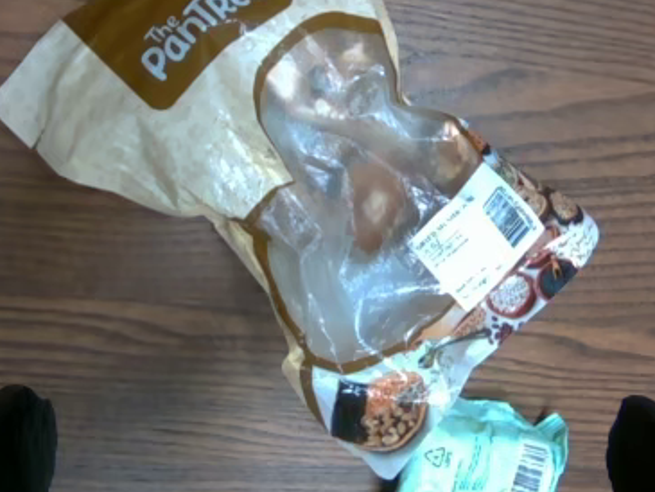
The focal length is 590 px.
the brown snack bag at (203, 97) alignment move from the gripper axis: 4 centimeters to the left, 2 centimeters up
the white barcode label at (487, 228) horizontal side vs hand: right
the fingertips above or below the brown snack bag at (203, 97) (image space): below
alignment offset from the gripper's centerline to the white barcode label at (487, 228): 6 centimeters to the right, 4 centimeters down
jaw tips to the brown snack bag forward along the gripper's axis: 13 centimeters
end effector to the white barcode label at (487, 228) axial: 14 centimeters
